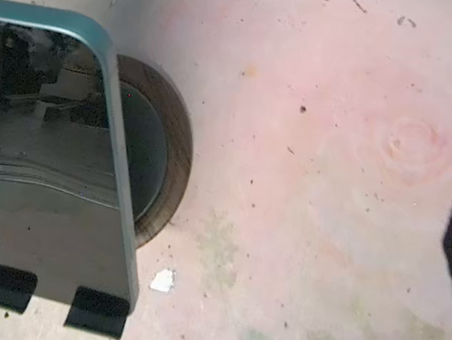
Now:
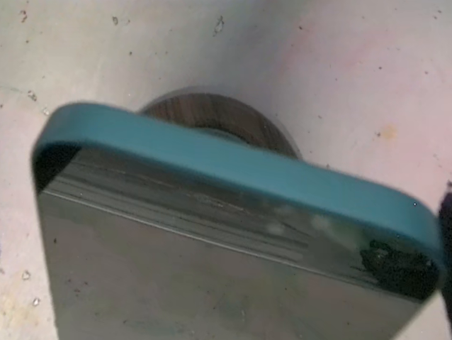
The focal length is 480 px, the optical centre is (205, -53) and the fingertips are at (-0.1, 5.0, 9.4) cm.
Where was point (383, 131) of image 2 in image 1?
[246, 70]
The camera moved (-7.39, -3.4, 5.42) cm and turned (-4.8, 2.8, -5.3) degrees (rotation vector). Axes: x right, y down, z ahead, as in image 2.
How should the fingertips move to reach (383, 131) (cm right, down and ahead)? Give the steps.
In image 1: (246, 70)
Lens distortion: small
Without the rotation = (246, 70) rotated by (4.8, -2.8, 5.3) degrees = (212, 30)
Shift in x = 212 - 383 = -171 px
Pixels from centre = 212 - 205 = 7 px
Depth = (focal length * move right - pixels from centre * move ahead) / shift = (480 * (-7.39) - 7 * 5.42) / (-171) = (-3547.2 - 37.94) / (-171) = -3585.14 / (-171) = 21.0 cm
Right of the camera ~ 7.8 cm
Down from the camera ~ 7.5 cm
From the fingertips = (right, down, depth) - fingertips = (7.8, 7.5, 21.0) - (-0.1, 5.0, 9.4) = (7.9, 2.5, 11.6) cm
Would the fingertips close on that exact spot? no
